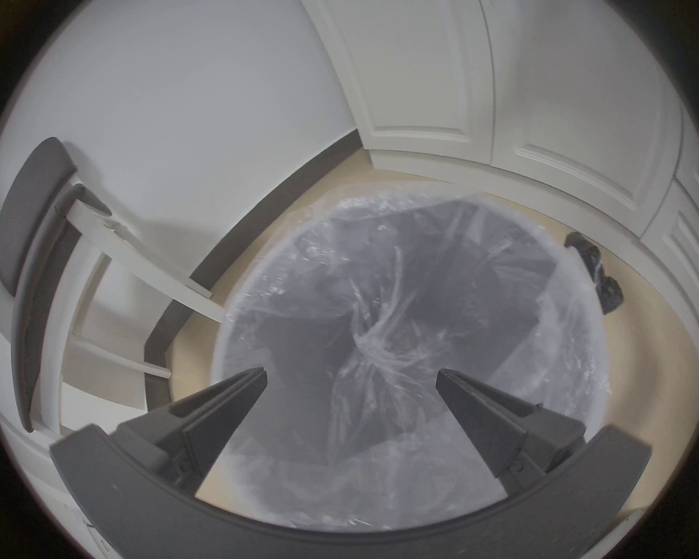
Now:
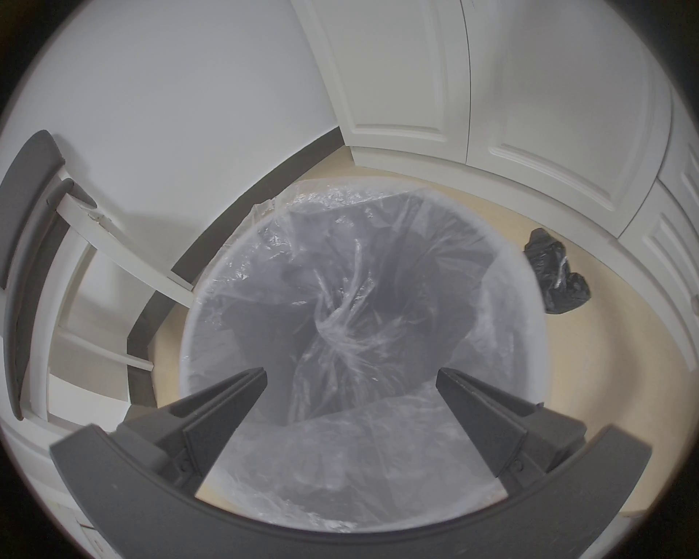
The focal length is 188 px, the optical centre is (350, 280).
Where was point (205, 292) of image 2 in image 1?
[236, 307]
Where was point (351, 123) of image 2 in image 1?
[370, 126]
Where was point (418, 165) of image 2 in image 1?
[440, 167]
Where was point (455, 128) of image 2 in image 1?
[479, 128]
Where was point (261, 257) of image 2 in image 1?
[298, 269]
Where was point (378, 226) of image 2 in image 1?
[427, 233]
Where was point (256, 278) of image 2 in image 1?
[292, 292]
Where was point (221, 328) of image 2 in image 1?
[256, 346]
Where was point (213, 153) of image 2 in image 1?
[230, 160]
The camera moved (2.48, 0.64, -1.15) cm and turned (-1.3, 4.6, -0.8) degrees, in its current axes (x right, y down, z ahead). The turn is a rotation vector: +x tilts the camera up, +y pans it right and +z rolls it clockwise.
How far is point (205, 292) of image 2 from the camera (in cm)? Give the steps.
Same point in image 1: (236, 307)
Lens distortion: too large to triangulate
Estimated depth: about 13.1 cm
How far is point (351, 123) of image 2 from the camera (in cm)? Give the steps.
Same point in image 1: (370, 126)
Lens distortion: too large to triangulate
Estimated depth: about 47.3 cm
